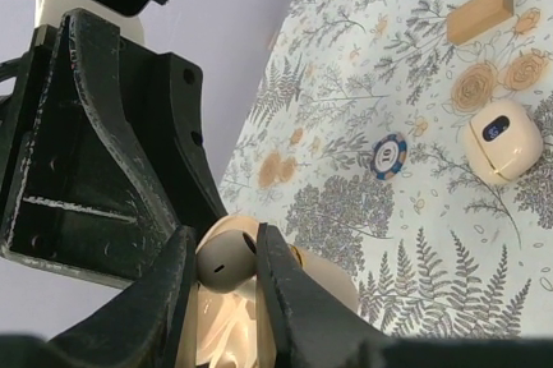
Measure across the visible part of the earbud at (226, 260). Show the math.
Physical size ≈ 1.5 cm
Opposite edges: (226, 231), (226, 291)
Apparent size = 291 − 231 = 60 px
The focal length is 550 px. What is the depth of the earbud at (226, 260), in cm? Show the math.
Distance = focal length × physical size / apparent size = 550 × 1.5 / 60 = 13.8 cm
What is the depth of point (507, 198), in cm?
34.6
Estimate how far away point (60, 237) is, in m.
0.207
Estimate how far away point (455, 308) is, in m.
0.354
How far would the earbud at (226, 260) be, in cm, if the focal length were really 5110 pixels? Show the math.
Distance = focal length × physical size / apparent size = 5110 × 1.5 / 60 = 127.8 cm
